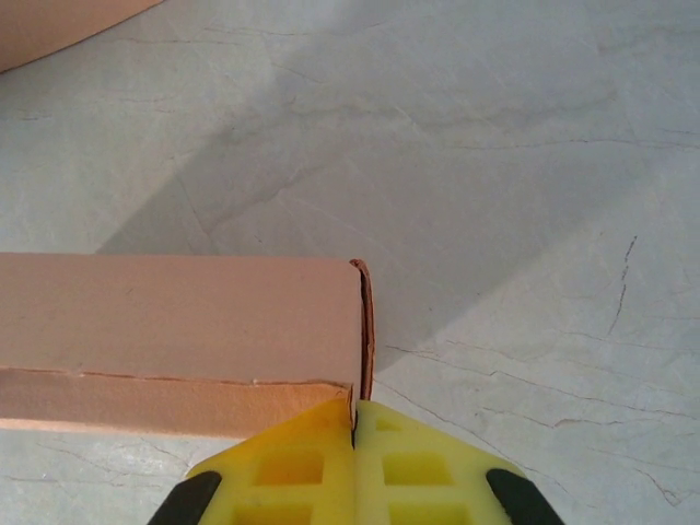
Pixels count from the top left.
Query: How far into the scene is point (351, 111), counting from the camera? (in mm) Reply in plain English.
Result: 206 millimetres or so.
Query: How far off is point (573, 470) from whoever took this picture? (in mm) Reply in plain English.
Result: Point (573, 470) sits about 187 millimetres away.
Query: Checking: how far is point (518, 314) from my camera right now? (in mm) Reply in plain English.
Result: Depth: 193 millimetres.
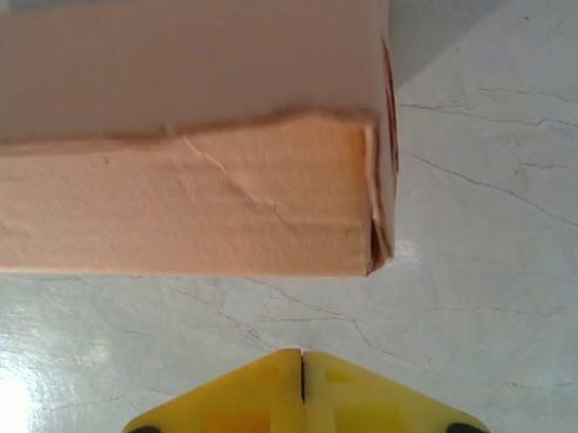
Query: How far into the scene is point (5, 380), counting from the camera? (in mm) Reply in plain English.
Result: 274 millimetres or so.
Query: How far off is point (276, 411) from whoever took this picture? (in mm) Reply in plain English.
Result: Point (276, 411) sits about 69 millimetres away.
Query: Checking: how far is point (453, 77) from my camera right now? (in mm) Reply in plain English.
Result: Depth: 161 millimetres.
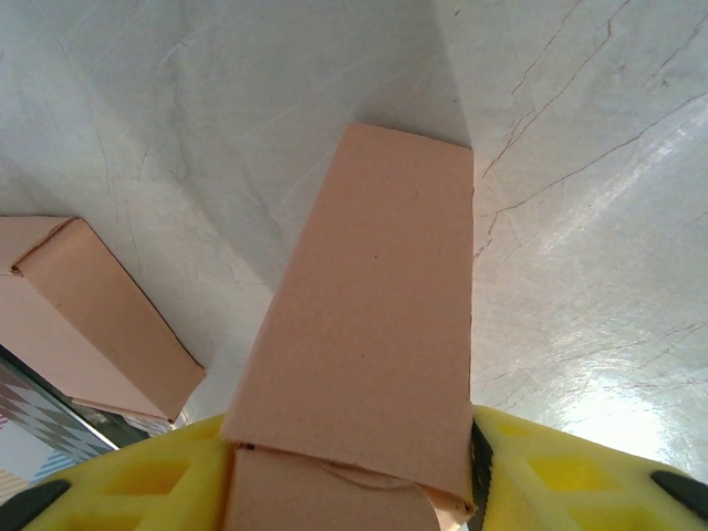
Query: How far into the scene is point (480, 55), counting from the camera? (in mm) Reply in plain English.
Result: 115 millimetres or so.
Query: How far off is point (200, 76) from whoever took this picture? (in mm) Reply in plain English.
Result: Point (200, 76) sits about 146 millimetres away.
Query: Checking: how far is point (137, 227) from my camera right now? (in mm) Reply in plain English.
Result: Depth: 219 millimetres.
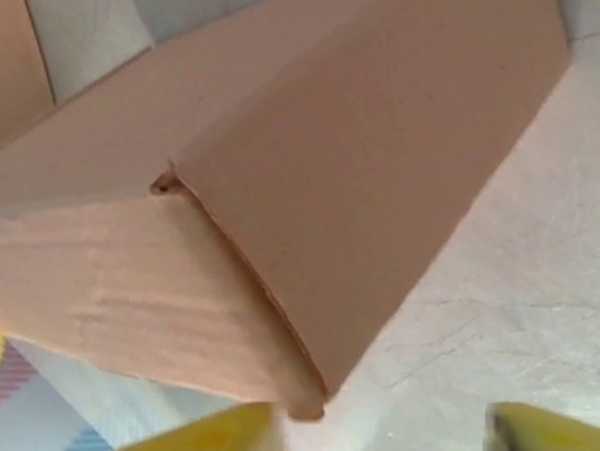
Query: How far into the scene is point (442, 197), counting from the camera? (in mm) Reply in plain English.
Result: 111 millimetres or so.
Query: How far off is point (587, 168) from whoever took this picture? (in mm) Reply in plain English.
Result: Point (587, 168) sits about 161 millimetres away.
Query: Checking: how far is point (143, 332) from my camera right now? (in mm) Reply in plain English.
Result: Depth: 120 millimetres.
